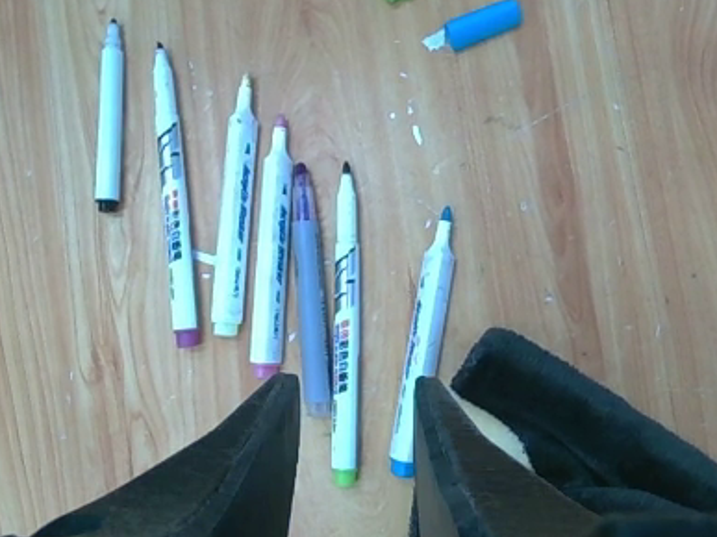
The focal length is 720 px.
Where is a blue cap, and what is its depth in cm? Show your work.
Location: (499, 17)
Opposite edges: (447, 38), (521, 8)
Span in the image = √((521 − 447)² + (38 − 8)²) = 80 px
Actual span ≈ 3.3 cm
Depth = focal length × actual span ÷ span in the image = 720 × 3.3 ÷ 80 = 29.7 cm
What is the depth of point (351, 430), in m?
0.295
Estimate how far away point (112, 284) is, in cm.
31.4
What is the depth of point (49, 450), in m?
0.313
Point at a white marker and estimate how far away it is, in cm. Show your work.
Location: (430, 313)
Opposite edges: (402, 477), (447, 208)
Span in the image = √((447 − 402)² + (477 − 208)²) = 273 px
Actual span ≈ 11.1 cm
Depth = focal length × actual span ÷ span in the image = 720 × 11.1 ÷ 273 = 29.3 cm
